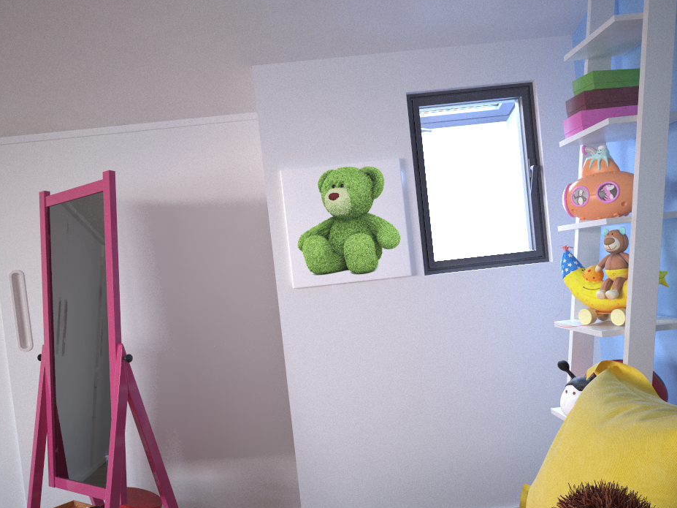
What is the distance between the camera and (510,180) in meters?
2.54

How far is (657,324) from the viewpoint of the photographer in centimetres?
180

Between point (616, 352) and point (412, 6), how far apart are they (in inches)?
55.8

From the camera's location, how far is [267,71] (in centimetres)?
244

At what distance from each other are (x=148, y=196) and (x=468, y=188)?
1336 mm

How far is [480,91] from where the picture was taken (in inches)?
99.5

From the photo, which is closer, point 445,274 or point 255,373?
point 445,274

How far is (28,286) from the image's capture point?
2734 mm

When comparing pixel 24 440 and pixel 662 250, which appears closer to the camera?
pixel 662 250

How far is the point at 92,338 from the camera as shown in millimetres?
2285

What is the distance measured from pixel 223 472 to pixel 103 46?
5.77 ft

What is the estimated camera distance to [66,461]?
237cm

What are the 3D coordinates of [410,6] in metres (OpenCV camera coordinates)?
(0.24, -0.82, 2.21)

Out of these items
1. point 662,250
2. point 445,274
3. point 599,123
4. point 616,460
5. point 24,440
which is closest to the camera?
point 616,460

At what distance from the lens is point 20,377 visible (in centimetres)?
272

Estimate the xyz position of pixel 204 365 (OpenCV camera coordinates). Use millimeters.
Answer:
(-581, 483, 2766)

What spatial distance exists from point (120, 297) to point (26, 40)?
3.53ft

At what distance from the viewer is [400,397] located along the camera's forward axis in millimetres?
2440

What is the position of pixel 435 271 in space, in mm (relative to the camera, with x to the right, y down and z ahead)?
(374, 68, 2494)

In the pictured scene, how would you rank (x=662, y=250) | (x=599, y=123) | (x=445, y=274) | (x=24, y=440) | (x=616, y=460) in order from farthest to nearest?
(x=24, y=440) → (x=445, y=274) → (x=662, y=250) → (x=599, y=123) → (x=616, y=460)

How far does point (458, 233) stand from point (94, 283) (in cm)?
137

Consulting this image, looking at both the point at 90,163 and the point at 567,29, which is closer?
the point at 567,29

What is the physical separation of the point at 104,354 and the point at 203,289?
2.04ft
